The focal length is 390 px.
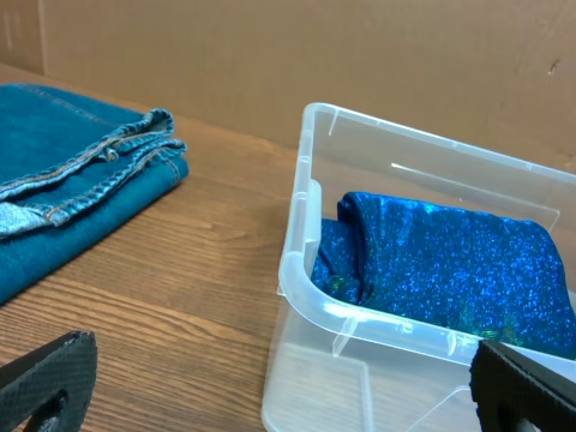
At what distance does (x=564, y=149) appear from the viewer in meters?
0.590

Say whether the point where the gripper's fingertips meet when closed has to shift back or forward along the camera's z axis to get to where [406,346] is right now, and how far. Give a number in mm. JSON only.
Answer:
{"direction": "forward", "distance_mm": 59}

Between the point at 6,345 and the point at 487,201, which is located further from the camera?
the point at 487,201

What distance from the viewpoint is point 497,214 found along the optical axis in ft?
1.364

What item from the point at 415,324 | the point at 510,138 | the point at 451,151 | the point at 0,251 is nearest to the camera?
the point at 415,324

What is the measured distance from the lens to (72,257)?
0.312m

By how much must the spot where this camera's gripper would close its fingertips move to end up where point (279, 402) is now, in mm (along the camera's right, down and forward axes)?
(-3, 70, 122)

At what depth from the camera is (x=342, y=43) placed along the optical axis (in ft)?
1.785

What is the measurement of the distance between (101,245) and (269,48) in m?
0.372

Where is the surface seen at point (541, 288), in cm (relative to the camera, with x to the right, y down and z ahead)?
(18.4, 5.3, 28.2)

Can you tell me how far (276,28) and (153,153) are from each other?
27.3 centimetres

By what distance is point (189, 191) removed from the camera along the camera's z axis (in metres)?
0.442

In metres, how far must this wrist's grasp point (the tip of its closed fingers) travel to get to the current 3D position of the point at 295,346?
0.094

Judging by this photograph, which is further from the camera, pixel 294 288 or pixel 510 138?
pixel 510 138

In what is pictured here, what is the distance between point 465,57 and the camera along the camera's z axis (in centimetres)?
53.8

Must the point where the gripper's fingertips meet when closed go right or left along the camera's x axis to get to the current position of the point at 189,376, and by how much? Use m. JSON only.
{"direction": "left", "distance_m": 0.064}

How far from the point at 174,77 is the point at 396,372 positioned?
21.86 inches

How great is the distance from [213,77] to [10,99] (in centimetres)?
26.6

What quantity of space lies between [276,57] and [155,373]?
1.511 feet

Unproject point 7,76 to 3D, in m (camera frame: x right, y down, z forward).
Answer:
(-0.428, -0.213, 0.583)

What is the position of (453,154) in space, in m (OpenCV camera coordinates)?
(0.162, -0.061, 0.384)

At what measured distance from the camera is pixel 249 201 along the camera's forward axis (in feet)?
1.496

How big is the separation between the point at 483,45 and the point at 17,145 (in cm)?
57.0

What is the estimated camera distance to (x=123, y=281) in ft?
1.015

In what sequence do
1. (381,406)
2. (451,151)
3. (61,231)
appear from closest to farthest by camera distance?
(381,406) → (61,231) → (451,151)

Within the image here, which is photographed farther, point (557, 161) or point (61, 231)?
point (557, 161)

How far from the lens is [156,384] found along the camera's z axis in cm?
24.7
